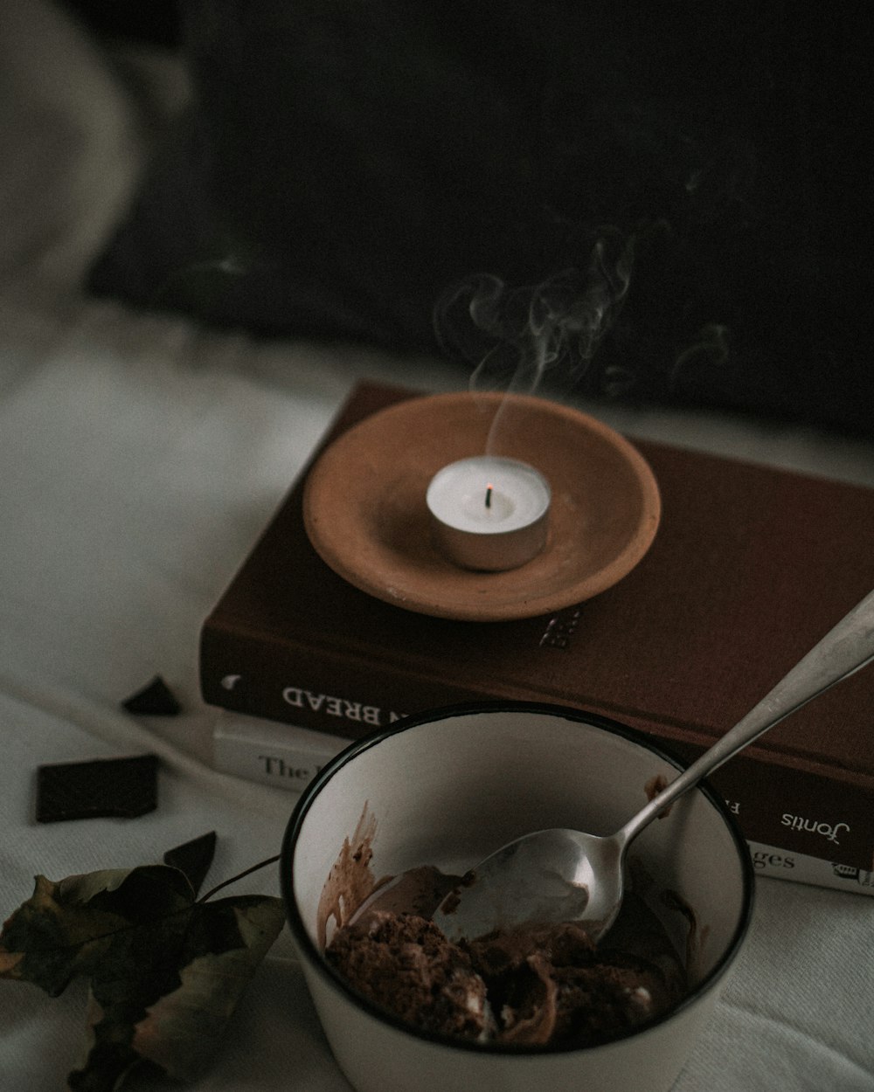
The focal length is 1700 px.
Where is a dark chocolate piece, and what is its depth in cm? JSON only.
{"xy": [97, 789], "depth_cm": 52.2}
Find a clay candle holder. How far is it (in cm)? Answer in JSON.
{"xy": [444, 435], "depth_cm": 57.6}
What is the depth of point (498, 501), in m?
0.532
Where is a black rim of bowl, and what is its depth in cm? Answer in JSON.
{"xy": [499, 708], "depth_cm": 46.4}
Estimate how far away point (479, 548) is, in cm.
51.8
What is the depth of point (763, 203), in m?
0.615
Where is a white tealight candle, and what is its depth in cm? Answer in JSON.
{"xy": [489, 512], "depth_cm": 52.7}
